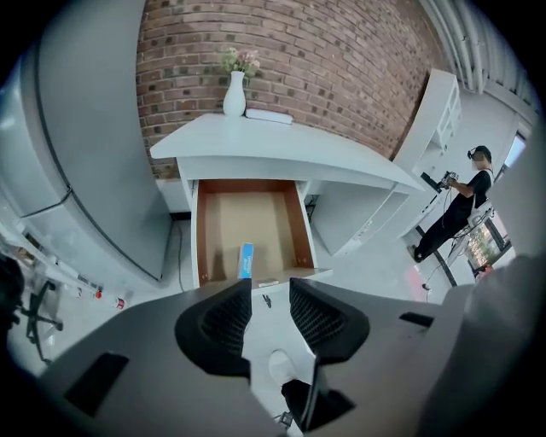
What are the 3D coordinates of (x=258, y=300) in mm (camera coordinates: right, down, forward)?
(-100, 531, 743)

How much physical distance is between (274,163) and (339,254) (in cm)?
112.1

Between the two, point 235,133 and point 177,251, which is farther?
point 177,251

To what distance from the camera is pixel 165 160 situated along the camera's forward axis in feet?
2.22

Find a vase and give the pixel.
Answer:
[235, 95]

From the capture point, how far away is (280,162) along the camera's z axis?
0.27m

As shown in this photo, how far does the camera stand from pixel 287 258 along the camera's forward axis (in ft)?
1.35

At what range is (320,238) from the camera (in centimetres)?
118.3

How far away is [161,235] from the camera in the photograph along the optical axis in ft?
2.49

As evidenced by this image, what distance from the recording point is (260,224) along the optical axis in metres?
0.44

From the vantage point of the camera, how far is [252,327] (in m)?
0.63

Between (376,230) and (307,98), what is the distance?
1.13 meters

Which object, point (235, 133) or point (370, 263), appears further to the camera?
point (370, 263)

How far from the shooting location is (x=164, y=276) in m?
0.69

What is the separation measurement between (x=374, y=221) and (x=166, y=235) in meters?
1.69

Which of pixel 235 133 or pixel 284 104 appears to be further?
pixel 284 104

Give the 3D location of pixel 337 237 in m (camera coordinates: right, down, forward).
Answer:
(0.511, 0.162, 0.978)

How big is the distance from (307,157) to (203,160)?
22.2cm
